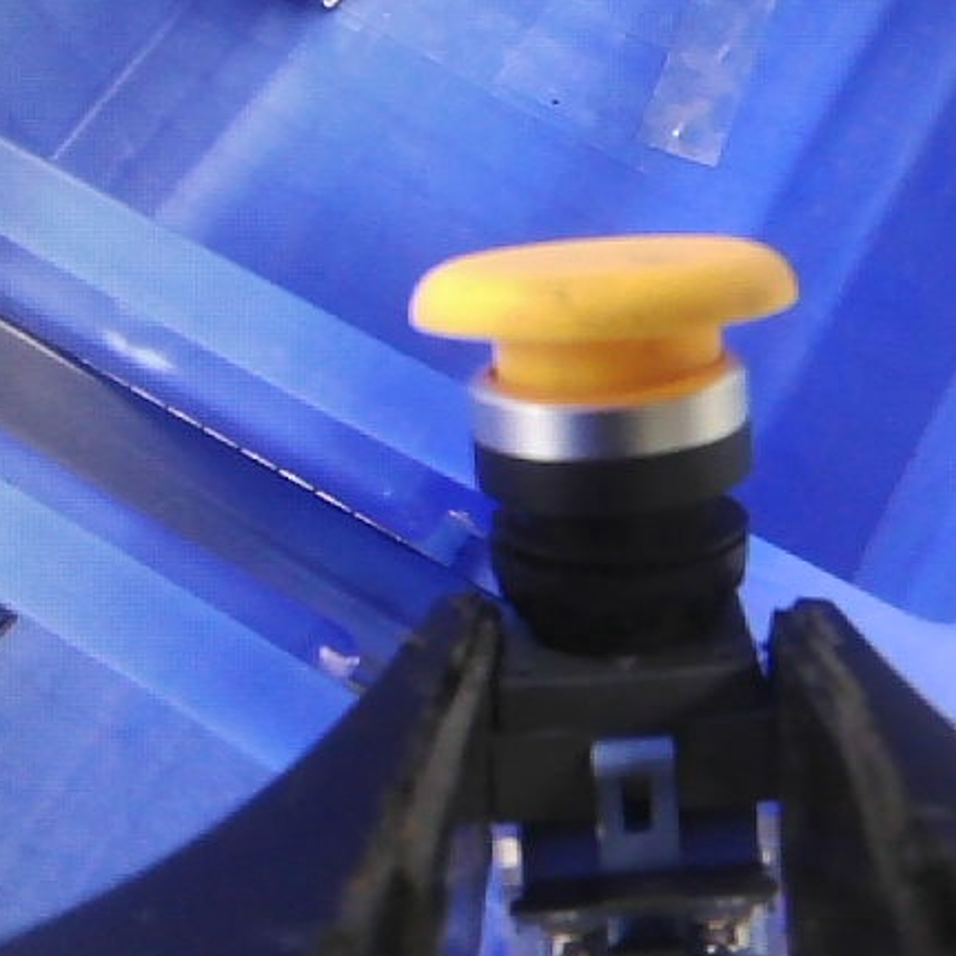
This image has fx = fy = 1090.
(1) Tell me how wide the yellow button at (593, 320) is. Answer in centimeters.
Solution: about 1.7 centimeters
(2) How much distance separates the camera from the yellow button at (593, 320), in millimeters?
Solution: about 103 millimeters
